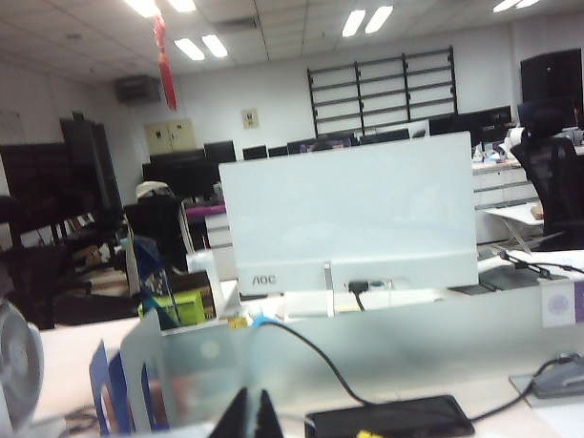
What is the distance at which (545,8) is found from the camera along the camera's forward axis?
20.115 ft

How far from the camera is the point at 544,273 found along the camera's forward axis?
1098 mm

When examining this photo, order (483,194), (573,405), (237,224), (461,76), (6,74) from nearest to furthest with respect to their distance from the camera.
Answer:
1. (573,405)
2. (237,224)
3. (483,194)
4. (6,74)
5. (461,76)

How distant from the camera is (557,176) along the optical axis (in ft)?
6.973

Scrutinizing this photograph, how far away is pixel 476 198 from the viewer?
13.287 feet

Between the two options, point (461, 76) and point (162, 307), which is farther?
point (461, 76)

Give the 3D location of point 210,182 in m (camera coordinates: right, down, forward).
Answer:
(-0.839, -0.373, 4.460)

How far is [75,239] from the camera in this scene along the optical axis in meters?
5.104

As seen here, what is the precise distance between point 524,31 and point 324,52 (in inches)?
112.29

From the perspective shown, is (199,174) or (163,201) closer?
(163,201)

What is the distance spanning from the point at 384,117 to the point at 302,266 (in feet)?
19.905

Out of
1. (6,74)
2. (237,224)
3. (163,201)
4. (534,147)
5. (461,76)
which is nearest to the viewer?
(237,224)

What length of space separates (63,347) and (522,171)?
4.090m

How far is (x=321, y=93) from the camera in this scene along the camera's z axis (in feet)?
21.776

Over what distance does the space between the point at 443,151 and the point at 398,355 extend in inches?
15.88

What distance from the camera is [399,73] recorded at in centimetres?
653.8

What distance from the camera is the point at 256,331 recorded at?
2.588ft

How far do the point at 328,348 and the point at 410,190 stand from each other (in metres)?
0.357

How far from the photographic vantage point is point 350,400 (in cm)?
80.0

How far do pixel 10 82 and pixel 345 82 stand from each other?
442.6 cm

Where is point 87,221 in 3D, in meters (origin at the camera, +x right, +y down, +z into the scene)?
(-2.493, 0.035, 5.322)

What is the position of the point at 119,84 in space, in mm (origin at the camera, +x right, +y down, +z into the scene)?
(-2560, -2001, 6510)

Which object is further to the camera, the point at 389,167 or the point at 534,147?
the point at 534,147
